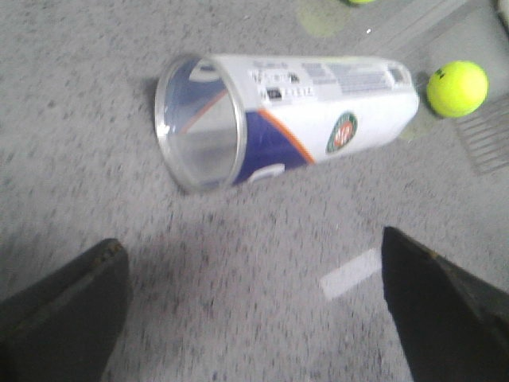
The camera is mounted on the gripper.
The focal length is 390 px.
[request] If you swept your gaze across the photo from one side edge to the other, which edge, left or right, should you start from to reach the ball at (456, 91) as late as possible?
[reply] Left
[request] Reading the image from its right edge, does the can at (241, 118) come later than the ball at (456, 91)?
[reply] Yes
